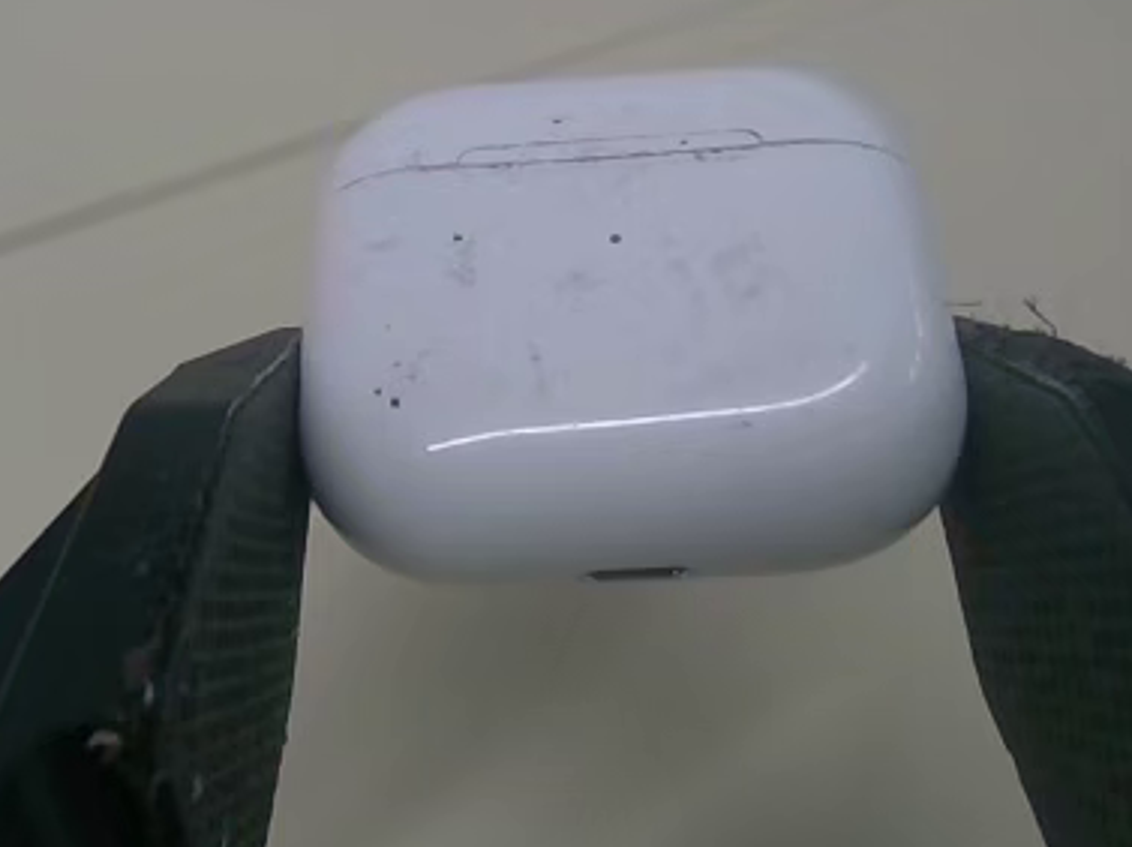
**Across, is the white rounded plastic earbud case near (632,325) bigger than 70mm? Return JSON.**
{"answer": false}

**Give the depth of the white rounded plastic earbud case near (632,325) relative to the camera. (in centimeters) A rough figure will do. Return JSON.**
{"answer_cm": 9}

